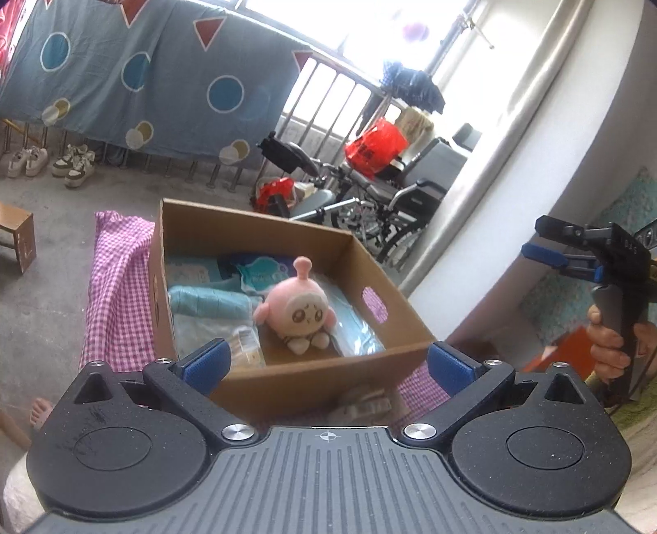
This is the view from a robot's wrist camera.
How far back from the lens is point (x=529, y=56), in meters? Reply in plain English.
Point (x=529, y=56) appears at a camera distance of 0.810 m.
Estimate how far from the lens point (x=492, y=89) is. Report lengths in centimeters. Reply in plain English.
From the viewpoint of this photo, point (x=492, y=89) is 156.1 cm away.
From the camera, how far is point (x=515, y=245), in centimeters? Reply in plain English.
The camera is separated from point (x=515, y=245) by 95.5 cm.
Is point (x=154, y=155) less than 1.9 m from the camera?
Yes
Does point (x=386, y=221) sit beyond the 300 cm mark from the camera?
No
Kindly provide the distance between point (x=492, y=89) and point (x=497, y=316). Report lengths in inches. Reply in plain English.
Straight-line distance, point (x=492, y=89) to point (x=497, y=316): 57.4 in.
